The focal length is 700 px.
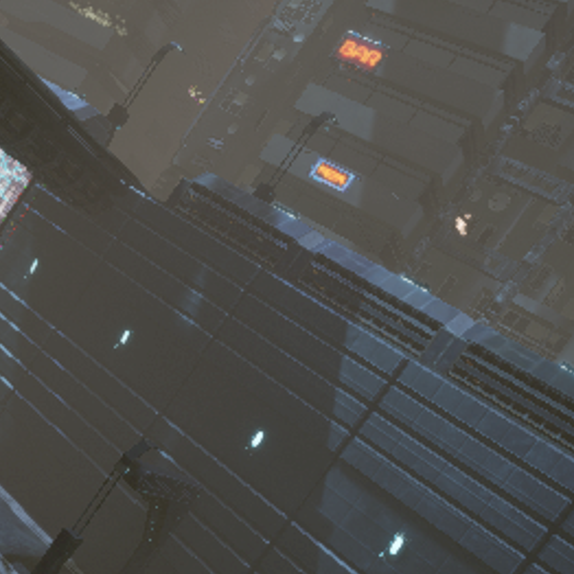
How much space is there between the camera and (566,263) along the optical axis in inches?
1394

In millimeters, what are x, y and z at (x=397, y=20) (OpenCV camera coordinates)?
(5186, -12383, 38960)

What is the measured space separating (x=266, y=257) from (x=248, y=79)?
20.4 m

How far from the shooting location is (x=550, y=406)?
782 inches

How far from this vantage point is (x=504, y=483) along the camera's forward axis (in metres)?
18.8

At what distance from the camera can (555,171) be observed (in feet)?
120

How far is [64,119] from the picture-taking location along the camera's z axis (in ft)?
78.8

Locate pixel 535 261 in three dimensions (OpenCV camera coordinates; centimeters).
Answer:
(1054, -70, 3215)

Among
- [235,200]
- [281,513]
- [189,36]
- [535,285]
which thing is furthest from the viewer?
[189,36]

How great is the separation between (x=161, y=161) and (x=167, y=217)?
104 ft

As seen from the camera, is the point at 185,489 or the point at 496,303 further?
the point at 496,303

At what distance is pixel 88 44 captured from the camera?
4942cm

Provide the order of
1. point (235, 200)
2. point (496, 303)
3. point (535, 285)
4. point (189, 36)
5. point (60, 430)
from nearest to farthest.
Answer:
point (60, 430) → point (235, 200) → point (496, 303) → point (535, 285) → point (189, 36)

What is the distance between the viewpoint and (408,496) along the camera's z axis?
19489 mm

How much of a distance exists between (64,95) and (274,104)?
1372 centimetres

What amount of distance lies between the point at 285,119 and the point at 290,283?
20.6 metres

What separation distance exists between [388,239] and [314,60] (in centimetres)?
1410

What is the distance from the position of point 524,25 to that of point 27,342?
2649 cm

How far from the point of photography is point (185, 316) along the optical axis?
2456cm

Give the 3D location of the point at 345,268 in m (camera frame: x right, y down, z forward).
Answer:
(1.81, -0.38, 23.73)

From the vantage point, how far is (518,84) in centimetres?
3691

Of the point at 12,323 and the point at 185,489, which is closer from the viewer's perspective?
the point at 185,489

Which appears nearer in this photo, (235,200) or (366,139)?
(235,200)
